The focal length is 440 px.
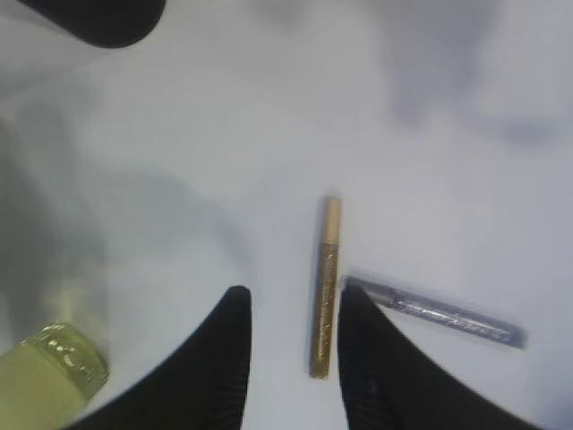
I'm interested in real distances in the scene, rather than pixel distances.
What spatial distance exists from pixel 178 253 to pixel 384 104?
0.18 metres

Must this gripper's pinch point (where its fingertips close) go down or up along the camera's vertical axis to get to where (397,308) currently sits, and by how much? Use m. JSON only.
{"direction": "down", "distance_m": 0.044}

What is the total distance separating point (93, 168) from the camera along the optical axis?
1.029ft

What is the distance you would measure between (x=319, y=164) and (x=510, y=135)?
133mm

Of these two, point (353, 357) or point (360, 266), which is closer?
point (353, 357)

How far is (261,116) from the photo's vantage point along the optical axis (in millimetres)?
309

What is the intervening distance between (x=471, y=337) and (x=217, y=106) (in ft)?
0.80

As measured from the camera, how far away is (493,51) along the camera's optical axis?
0.995ft

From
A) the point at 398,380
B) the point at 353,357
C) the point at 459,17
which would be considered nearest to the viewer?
the point at 398,380

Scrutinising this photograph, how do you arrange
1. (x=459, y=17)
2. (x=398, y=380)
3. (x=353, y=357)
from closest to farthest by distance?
(x=398, y=380)
(x=353, y=357)
(x=459, y=17)

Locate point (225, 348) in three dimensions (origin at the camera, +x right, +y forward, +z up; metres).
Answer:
(-0.012, 0.085, -0.029)

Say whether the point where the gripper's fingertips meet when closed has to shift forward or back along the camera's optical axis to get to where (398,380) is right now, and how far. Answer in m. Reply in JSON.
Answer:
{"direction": "back", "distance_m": 0.046}

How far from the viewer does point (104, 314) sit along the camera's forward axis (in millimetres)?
319

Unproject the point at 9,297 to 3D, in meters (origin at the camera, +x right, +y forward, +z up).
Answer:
(-0.200, 0.321, -0.070)

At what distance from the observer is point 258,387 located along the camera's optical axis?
0.32 meters

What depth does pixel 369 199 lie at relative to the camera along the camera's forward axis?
31.0 cm

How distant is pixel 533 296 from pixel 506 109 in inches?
5.19

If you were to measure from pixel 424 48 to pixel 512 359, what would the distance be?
226 mm

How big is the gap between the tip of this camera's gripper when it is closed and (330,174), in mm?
198

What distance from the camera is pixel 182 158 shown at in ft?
1.02

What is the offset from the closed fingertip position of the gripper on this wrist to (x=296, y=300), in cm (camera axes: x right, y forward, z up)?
(0.5, 19.4, -4.0)

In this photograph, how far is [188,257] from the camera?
1.034ft

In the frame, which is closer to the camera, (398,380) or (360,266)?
(398,380)

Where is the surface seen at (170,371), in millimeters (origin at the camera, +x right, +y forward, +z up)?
(-20, 78, -30)

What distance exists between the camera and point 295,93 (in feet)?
1.01

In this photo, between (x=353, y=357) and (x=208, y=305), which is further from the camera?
(x=208, y=305)

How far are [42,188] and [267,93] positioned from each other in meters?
0.17
